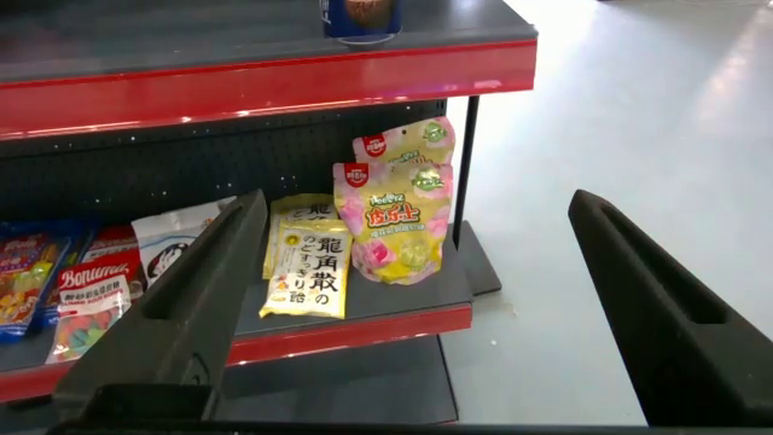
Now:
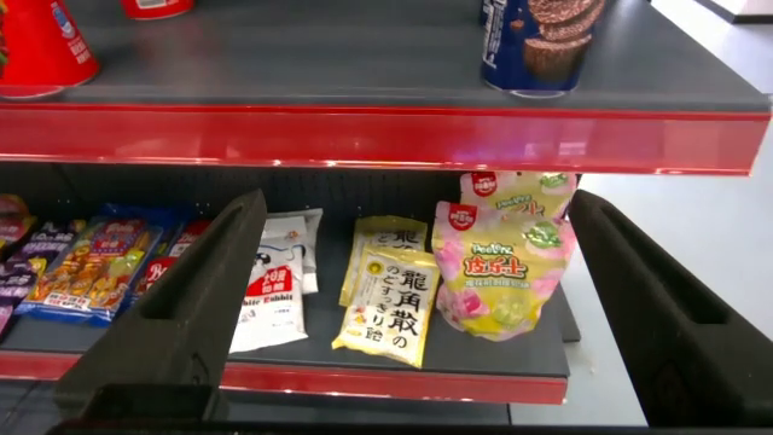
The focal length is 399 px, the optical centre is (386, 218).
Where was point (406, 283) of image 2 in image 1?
[323, 248]
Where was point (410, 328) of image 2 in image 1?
[329, 285]
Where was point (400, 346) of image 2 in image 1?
[322, 303]
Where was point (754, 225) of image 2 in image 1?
[631, 167]
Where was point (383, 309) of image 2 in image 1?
[303, 274]
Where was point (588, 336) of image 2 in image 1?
[508, 283]
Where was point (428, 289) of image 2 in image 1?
[343, 250]
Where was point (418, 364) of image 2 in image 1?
[341, 315]
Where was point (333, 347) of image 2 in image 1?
[261, 315]
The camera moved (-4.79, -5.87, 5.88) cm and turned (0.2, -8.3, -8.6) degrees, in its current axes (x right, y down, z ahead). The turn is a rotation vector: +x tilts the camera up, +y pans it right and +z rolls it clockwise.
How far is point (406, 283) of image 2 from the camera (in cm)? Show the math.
Match in image 1: (323, 248)
Lens distortion: small
Without the rotation = (323, 248) rotated by (-0.2, 8.3, 8.6) degrees = (377, 244)
Shift in y = 244 − 283 = -39 px
Pixels from centre = 244 − 218 = 26 px
Depth = (focal length × move down − pixels from centre × move ahead) / shift = (399 × (-5.87) − 26 × 5.88) / (-39) = (-2342.13 − 152.88) / (-39) = -2495.01 / (-39) = 64.0 cm
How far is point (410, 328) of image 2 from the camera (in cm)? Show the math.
Match in image 1: (329, 285)
Lens distortion: small
Without the rotation = (329, 285) rotated by (-0.2, 8.3, 8.6) degrees = (378, 281)
Shift in y = 281 − 328 = -47 px
Pixels from centre = 281 − 218 = 63 px
Depth = (focal length × move down − pixels from centre × move ahead) / shift = (399 × (-5.87) − 63 × 5.88) / (-47) = (-2342.13 − 370.44) / (-47) = -2712.57 / (-47) = 57.7 cm
